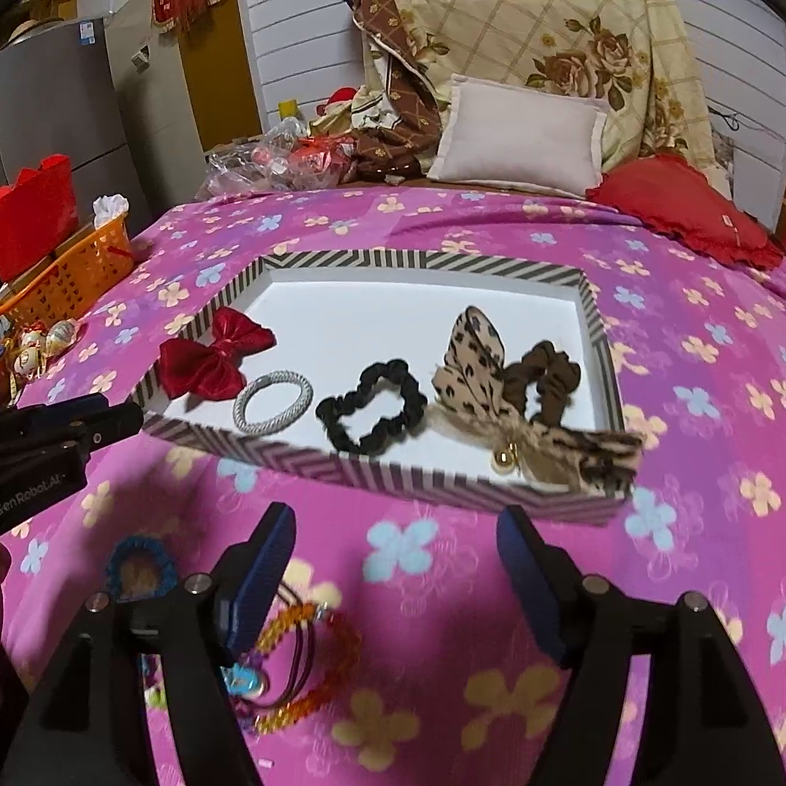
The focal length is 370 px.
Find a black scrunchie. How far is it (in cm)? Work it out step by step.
Pixel: (334, 407)
Endpoints: (330, 442), (415, 379)
Apparent span = √((415 − 330)² + (442 − 379)²) = 106 px
Actual span ≈ 6.3 cm
Distance from the camera = focal length × actual span / apparent span = 370 × 6.3 / 106 = 22.0 cm
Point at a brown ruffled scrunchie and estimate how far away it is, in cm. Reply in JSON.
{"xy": [545, 367], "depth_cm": 22.6}
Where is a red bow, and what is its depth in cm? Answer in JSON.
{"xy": [189, 367], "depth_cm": 25.4}
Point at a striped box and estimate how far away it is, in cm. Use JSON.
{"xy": [434, 487], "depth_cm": 17.5}
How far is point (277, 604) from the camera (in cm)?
16.3
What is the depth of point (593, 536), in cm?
16.8
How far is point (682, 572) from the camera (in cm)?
14.2
